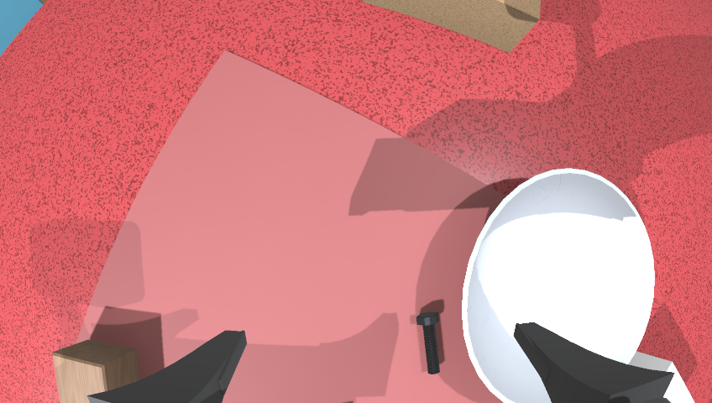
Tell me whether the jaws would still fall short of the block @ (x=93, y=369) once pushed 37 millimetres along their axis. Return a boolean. false
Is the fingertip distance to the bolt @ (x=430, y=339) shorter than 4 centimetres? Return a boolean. false
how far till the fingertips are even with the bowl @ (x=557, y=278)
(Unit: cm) 9 centimetres.
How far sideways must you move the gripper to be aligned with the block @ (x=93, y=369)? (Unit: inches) From here, 6 inches left.
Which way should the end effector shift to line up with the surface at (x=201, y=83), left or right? Left, I think.
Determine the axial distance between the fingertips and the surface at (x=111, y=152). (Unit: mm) 106 millimetres in the pointing direction.
